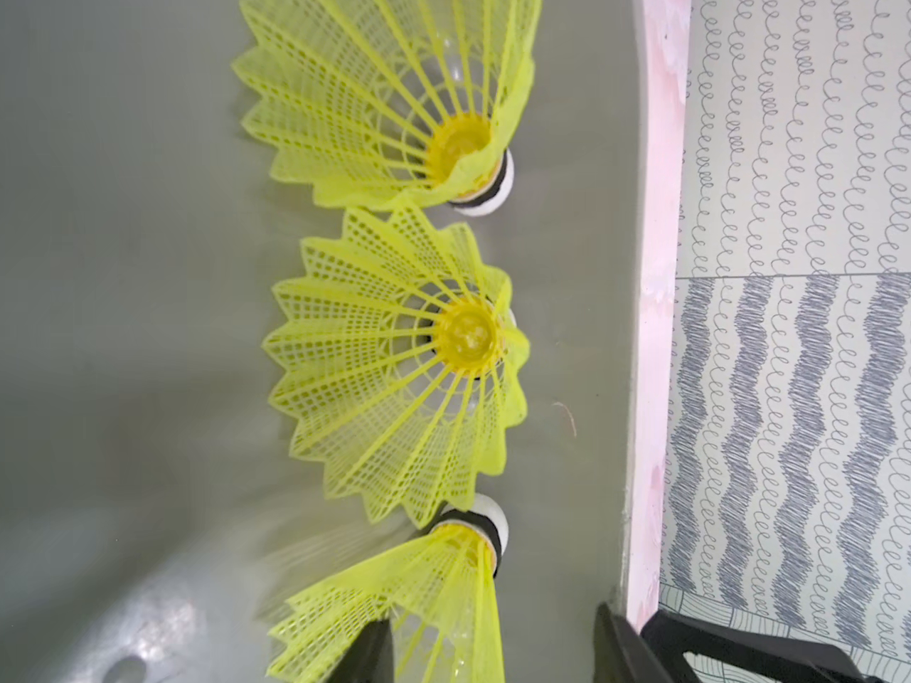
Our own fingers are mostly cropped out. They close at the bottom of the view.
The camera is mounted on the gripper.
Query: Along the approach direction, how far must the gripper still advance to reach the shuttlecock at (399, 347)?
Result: ~5.8 cm
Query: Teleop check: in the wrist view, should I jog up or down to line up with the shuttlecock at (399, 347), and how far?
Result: 3.5 cm up
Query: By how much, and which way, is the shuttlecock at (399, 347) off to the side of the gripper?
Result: 2.6 cm to the left
